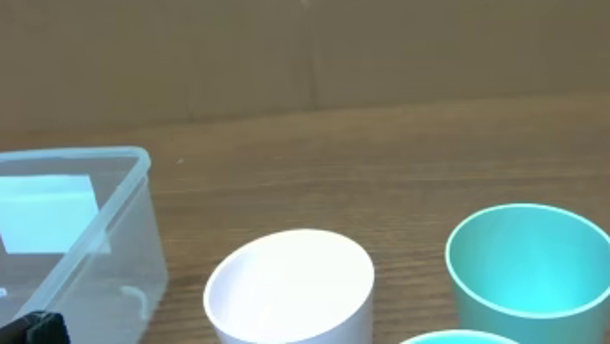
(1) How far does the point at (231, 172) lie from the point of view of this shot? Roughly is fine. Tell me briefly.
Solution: Approximately 55 cm.
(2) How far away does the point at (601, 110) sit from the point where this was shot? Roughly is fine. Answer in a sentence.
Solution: It's 54 cm away.
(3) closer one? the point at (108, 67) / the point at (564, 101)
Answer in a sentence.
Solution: The point at (564, 101) is closer.
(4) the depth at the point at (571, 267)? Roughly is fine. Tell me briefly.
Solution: Maybe 28 cm.
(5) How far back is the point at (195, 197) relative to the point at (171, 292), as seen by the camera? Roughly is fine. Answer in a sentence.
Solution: I'd say 11 cm.
